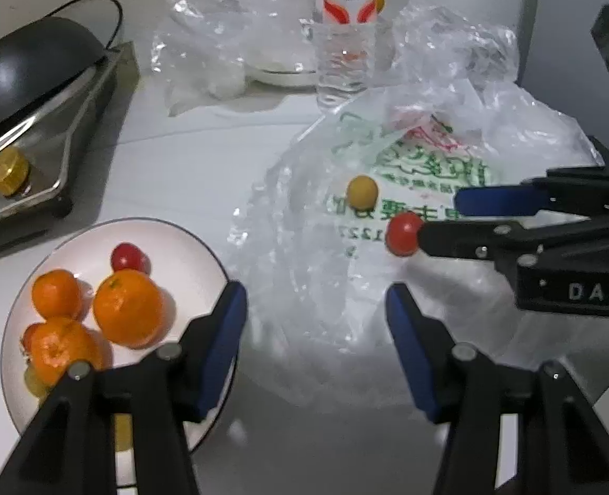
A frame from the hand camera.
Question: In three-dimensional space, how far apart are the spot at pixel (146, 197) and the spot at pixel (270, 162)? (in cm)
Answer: 12.2 centimeters

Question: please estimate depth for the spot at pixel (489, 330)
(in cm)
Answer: 17.3 centimeters

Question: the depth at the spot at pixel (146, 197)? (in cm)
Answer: 26.8 centimeters

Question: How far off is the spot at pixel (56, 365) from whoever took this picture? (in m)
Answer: 0.125 meters

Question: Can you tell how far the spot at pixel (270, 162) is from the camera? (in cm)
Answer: 28.9 centimeters

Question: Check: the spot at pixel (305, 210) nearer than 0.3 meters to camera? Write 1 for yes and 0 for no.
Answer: 1

